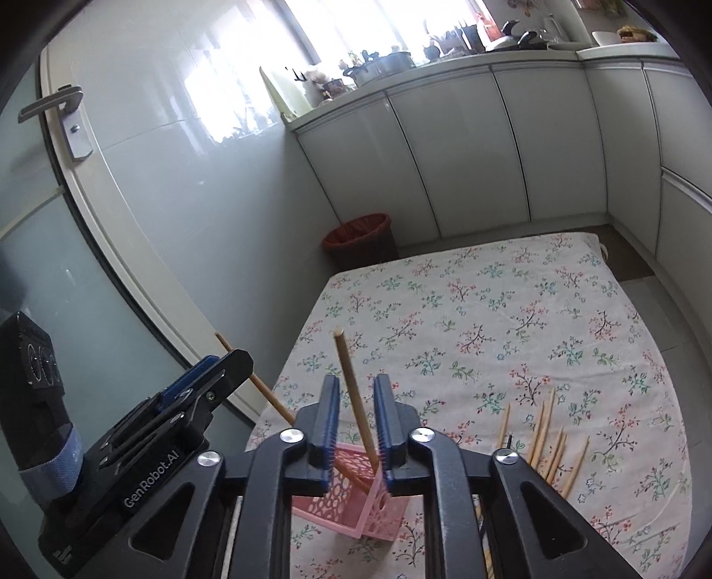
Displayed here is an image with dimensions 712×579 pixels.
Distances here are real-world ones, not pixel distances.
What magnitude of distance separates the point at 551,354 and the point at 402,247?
0.929 meters

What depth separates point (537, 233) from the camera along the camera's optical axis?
0.932 meters

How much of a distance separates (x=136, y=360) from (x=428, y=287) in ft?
1.629

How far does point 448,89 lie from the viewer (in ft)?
2.184

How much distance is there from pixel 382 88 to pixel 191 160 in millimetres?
680

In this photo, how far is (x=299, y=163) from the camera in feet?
3.032

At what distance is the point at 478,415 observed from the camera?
27.9 centimetres

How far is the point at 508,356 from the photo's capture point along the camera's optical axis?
0.316m

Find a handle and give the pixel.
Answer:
[67,116]

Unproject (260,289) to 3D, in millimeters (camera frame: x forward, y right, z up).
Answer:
(689, -254, 62)

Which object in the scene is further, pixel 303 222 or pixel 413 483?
pixel 303 222

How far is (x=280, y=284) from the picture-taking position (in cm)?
76.1

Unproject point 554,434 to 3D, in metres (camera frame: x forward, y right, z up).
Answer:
(0.215, 0.209, -0.129)

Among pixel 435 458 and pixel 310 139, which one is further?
pixel 310 139

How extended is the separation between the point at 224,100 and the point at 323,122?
40.5 centimetres

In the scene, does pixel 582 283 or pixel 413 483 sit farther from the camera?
pixel 582 283

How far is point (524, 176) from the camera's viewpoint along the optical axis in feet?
2.615

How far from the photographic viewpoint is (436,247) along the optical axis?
1112 millimetres
